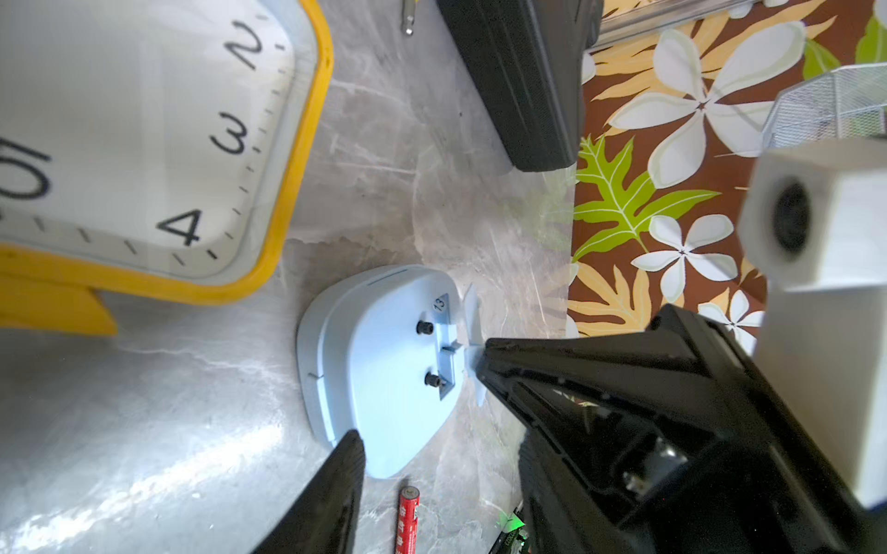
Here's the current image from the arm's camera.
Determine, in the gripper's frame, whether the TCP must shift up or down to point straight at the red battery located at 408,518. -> down
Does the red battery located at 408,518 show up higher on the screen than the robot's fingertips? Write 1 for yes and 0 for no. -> 0
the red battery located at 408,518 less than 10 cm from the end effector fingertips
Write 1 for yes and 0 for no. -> 0
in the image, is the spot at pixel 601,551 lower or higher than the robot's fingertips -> lower
